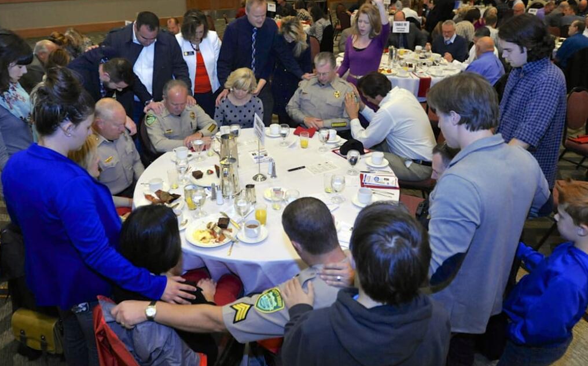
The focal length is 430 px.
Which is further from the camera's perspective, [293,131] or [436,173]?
[293,131]

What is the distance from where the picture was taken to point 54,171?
1734 mm

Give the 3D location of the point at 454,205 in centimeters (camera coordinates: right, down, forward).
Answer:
(63, 9, 166)

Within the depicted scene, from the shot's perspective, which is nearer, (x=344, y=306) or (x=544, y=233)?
(x=344, y=306)

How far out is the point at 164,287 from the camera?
1.93 m

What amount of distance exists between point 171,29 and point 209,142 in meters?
5.62

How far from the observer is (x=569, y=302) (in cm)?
184

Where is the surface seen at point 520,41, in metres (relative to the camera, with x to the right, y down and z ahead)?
(1.52, -0.95, 2.82)

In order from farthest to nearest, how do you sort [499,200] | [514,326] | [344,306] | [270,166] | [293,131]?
[293,131]
[270,166]
[514,326]
[499,200]
[344,306]

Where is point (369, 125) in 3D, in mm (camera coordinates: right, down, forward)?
(672, -506, 3766)

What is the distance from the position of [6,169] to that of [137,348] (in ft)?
3.00

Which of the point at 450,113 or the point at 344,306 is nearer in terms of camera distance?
the point at 344,306

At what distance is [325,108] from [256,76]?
3.51ft

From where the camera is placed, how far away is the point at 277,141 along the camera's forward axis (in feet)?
12.4

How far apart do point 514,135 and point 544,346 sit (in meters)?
1.54

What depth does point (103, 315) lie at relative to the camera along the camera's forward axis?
1.76m

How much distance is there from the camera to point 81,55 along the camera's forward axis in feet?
13.9

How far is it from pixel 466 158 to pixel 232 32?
3.72 meters

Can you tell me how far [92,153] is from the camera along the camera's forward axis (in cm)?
232

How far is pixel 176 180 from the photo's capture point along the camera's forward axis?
9.95 feet

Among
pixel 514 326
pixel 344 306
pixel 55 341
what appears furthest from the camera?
pixel 55 341

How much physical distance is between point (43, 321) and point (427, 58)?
6.53 m

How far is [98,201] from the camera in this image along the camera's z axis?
1877mm
